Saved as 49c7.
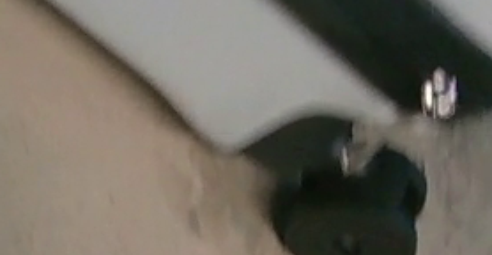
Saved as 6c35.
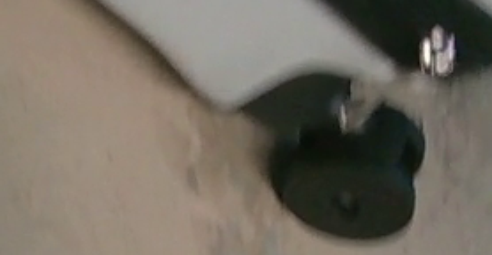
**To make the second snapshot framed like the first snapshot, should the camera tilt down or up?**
up

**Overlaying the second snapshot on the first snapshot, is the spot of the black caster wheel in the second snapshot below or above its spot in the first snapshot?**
above

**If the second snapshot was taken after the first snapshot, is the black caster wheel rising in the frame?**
yes

